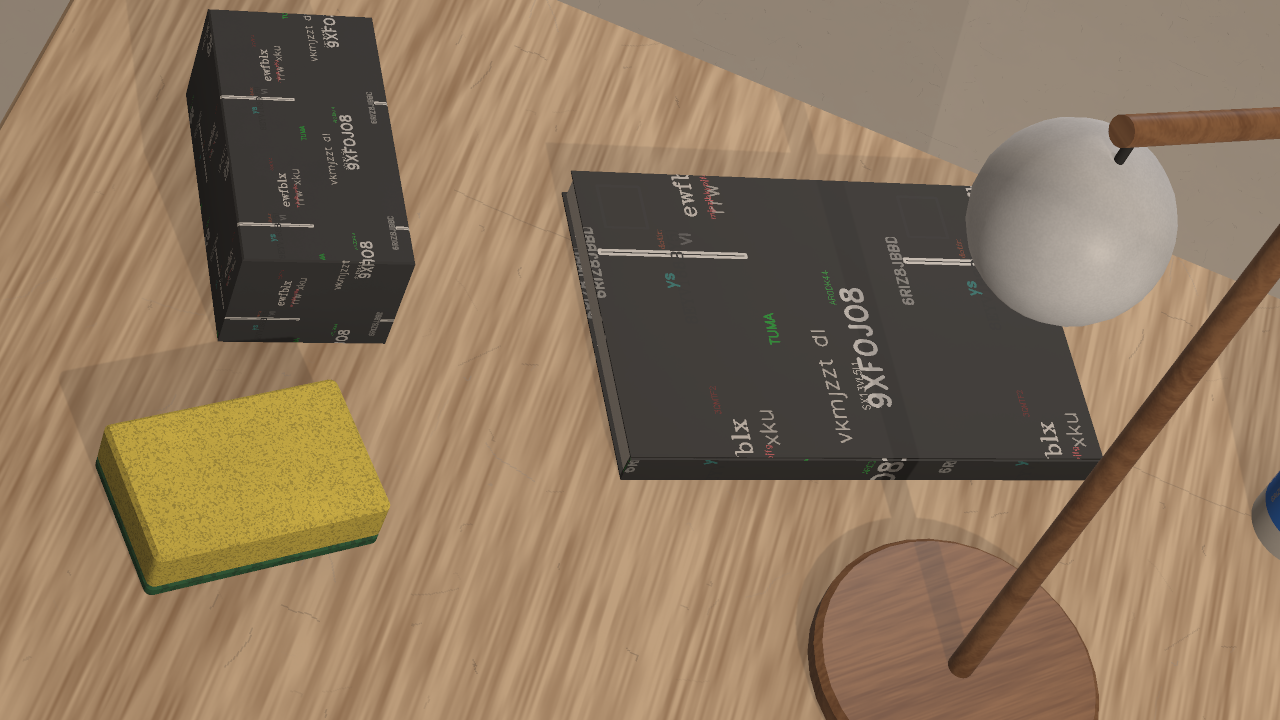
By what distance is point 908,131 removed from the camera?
2763 millimetres

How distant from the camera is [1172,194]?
3.014 ft

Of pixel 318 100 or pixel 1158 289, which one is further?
pixel 1158 289

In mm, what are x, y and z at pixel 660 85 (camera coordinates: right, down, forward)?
(10, -135, 1436)

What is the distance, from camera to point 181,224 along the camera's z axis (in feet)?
4.27

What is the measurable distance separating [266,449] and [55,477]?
0.09 m

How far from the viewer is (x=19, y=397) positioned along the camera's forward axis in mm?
1226

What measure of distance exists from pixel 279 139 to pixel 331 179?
2.9 cm

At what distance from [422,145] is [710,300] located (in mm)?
155

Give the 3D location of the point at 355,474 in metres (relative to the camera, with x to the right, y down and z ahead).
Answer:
(-0.119, 0.048, 1.217)

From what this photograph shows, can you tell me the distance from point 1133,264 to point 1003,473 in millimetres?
454

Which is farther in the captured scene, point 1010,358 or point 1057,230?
point 1010,358

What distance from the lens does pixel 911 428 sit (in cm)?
133.4

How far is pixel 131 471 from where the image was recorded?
1.19 m

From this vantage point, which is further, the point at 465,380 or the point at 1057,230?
the point at 465,380

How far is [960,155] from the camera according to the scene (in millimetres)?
2765

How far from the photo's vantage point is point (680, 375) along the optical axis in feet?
4.31
